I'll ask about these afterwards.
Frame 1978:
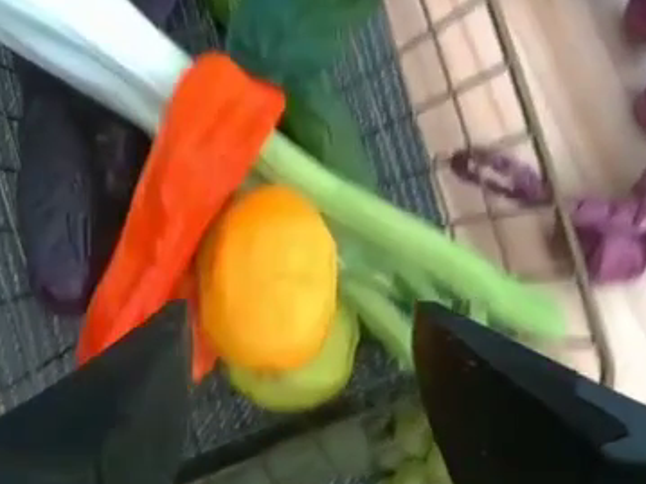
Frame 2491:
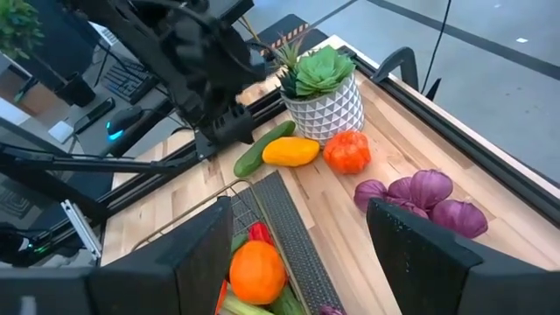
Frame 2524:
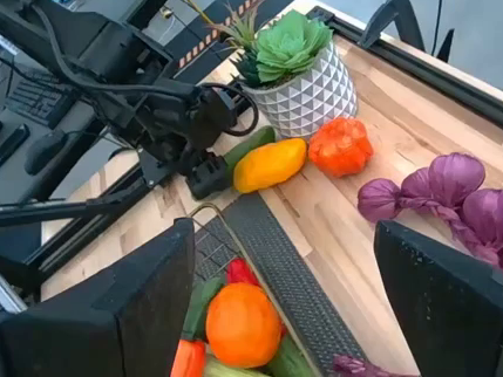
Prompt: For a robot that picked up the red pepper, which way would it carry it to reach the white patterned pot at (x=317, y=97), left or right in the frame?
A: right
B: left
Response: A: right

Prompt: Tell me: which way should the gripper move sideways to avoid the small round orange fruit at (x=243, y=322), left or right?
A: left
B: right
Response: B: right

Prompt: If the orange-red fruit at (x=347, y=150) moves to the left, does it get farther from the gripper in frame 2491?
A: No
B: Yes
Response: A: No

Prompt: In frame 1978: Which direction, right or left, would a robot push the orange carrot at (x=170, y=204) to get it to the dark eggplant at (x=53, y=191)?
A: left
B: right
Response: A: left

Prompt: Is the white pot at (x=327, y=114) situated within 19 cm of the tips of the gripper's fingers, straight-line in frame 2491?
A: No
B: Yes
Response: A: No

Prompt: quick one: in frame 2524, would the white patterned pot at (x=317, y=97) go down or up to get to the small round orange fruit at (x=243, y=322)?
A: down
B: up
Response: A: down

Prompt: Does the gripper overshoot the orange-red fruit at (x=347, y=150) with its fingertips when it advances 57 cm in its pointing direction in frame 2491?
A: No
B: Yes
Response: B: Yes

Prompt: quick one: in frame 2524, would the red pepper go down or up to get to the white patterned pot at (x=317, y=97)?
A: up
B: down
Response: A: up

